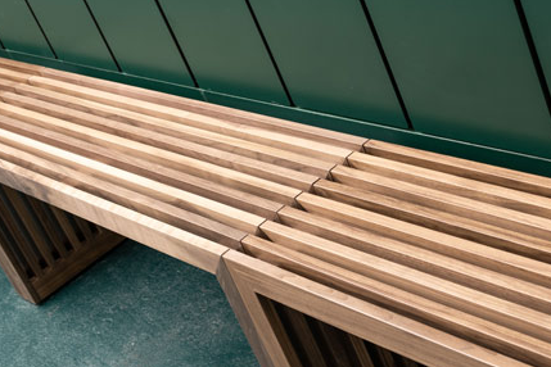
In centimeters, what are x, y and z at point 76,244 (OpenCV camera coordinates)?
(-79, 24, 397)

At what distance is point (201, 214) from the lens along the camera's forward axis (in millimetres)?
2632

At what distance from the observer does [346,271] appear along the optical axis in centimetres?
219

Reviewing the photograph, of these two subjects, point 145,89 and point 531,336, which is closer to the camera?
point 531,336

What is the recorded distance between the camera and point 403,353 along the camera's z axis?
79.9 inches

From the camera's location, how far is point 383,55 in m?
2.50

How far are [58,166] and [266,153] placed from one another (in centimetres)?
78

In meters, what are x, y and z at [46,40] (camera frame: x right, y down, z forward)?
(-0.96, -0.60, 4.16)

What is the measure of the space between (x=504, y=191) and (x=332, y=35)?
0.68 meters

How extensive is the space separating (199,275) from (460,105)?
1.59 meters

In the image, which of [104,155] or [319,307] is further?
[104,155]

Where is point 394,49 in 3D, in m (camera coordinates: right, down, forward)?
(0.30, -0.34, 2.45)

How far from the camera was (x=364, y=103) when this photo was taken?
8.82 ft

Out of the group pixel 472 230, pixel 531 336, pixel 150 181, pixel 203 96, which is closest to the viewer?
pixel 531 336

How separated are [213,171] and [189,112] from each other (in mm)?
505

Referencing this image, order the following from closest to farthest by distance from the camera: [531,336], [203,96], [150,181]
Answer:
[531,336]
[150,181]
[203,96]

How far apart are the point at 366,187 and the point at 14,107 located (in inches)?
72.8

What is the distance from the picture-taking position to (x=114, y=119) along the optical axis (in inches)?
134

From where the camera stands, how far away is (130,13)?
137 inches

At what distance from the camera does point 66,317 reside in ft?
12.4

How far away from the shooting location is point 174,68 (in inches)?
136

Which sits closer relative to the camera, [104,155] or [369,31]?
[369,31]

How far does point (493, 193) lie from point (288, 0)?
82 centimetres
